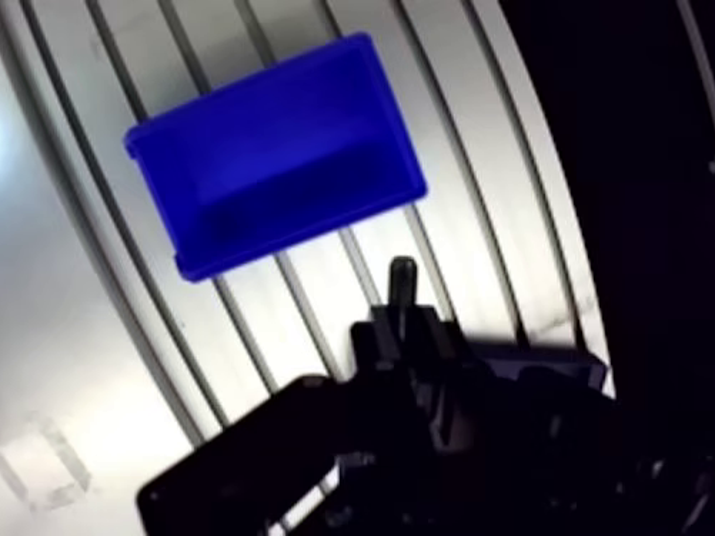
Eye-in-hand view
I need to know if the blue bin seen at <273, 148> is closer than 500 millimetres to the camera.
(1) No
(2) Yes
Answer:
(2)
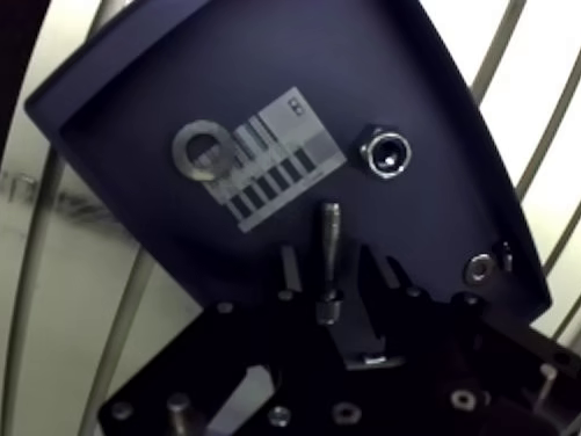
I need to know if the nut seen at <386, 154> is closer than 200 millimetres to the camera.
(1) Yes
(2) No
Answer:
(1)
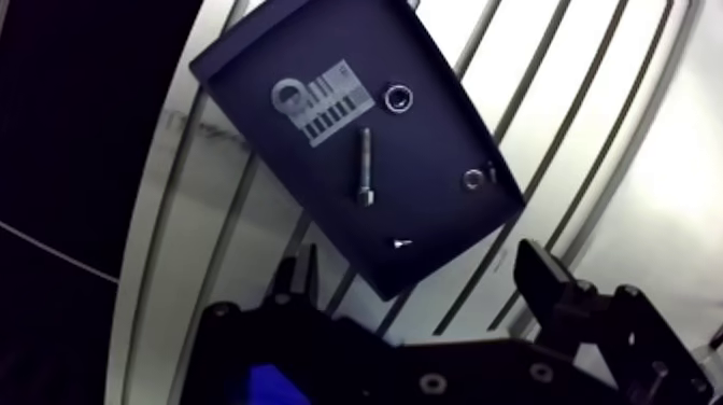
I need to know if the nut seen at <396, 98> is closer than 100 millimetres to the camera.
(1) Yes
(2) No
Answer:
(2)
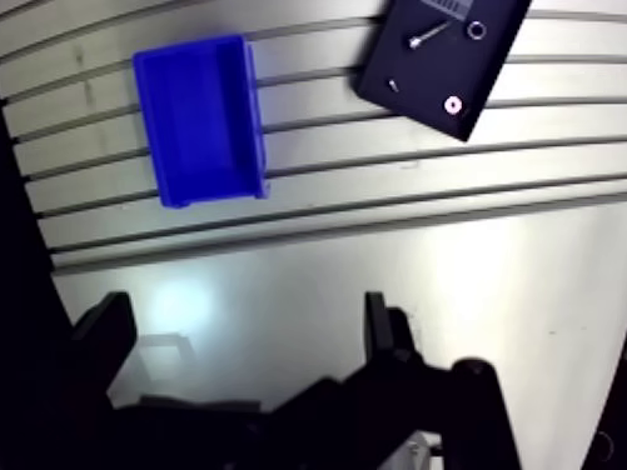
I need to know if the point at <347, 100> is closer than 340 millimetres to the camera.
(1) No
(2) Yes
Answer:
(1)
